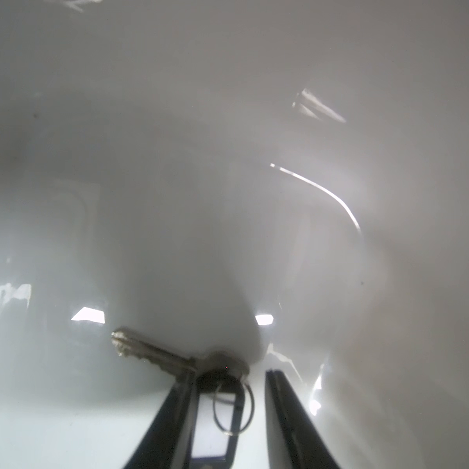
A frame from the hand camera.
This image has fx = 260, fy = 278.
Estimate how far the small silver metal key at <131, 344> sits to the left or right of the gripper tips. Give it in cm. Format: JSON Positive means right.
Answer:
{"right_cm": -3.8}
